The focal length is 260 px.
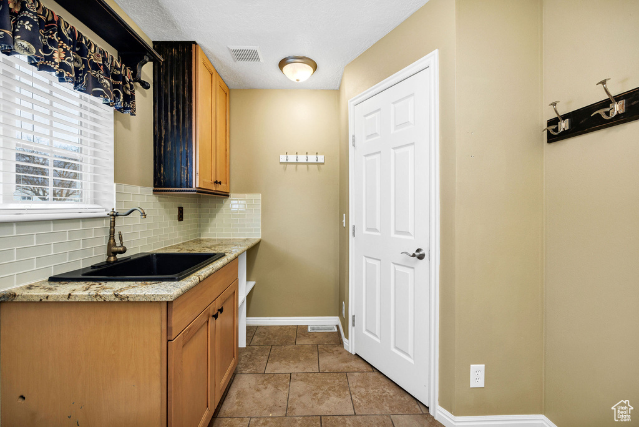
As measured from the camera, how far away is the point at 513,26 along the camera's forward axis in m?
1.44

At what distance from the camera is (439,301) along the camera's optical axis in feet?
5.09

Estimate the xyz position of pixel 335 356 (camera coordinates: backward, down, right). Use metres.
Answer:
(-2.20, 1.20, 0.13)

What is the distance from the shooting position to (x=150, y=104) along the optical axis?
6.36ft

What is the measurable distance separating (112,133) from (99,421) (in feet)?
4.69

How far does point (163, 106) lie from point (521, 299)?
2.68 metres

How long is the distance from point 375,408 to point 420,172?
58.7 inches

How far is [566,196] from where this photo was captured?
1.32 meters

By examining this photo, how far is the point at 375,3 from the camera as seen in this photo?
1.62 m

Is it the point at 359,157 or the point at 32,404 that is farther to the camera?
the point at 359,157

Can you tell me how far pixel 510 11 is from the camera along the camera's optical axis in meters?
1.44

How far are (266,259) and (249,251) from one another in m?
0.20

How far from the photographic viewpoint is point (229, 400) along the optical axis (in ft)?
5.54

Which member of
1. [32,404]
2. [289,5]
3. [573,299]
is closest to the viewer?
[32,404]

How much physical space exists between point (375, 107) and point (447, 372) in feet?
5.91

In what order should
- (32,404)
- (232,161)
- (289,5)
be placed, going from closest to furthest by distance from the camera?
(32,404), (289,5), (232,161)

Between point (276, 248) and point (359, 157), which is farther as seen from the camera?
point (276, 248)

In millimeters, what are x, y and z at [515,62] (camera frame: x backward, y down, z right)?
(-1441, -829, 1076)

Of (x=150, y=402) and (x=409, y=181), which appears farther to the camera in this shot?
(x=409, y=181)

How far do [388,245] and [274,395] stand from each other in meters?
1.26

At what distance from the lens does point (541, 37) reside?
1.45 metres

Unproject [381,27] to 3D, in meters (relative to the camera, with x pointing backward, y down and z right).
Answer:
(-1.82, -1.30, 0.43)

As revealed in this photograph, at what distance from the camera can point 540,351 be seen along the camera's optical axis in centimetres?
146
